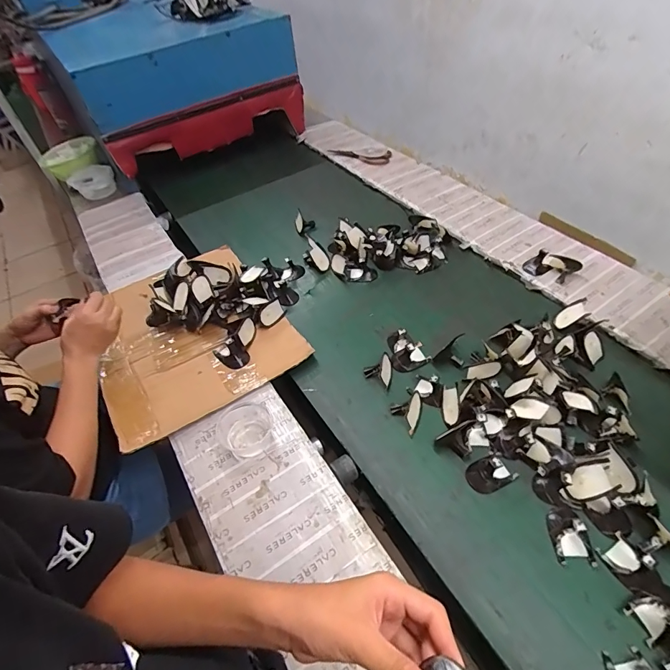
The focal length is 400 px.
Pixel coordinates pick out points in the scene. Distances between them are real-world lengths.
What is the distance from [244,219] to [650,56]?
138.7 centimetres

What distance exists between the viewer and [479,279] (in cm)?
91.1

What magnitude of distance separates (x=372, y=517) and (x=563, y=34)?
1.719 m

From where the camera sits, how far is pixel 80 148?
1.369 meters

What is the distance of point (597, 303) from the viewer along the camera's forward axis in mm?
810

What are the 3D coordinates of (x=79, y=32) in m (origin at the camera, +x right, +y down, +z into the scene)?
(-0.947, -1.123, 1.482)

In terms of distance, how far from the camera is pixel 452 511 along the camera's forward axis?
1.915 feet

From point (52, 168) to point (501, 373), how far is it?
5.193 ft

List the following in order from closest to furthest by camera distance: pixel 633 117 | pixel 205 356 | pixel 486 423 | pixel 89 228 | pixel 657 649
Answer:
pixel 657 649, pixel 486 423, pixel 205 356, pixel 89 228, pixel 633 117

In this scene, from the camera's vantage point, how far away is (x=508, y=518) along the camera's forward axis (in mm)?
577

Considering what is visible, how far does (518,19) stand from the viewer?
1510mm

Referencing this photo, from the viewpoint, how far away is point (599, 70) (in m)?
1.384

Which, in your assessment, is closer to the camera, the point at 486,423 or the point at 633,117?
the point at 486,423

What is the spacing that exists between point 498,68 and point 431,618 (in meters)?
1.964

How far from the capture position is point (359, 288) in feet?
3.056

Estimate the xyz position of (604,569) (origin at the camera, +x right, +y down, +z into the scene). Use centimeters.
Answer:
(35.0, 30.6, 51.9)

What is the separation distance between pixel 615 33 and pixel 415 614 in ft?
5.824

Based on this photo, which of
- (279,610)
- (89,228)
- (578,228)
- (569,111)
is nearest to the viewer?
(279,610)

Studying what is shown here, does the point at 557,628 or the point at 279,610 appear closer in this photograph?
the point at 279,610

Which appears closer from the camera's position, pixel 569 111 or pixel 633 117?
pixel 633 117

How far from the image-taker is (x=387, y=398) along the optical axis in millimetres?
726

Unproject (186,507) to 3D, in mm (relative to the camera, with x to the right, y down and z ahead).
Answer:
(-334, 389, 900)

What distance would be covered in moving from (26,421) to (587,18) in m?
1.923
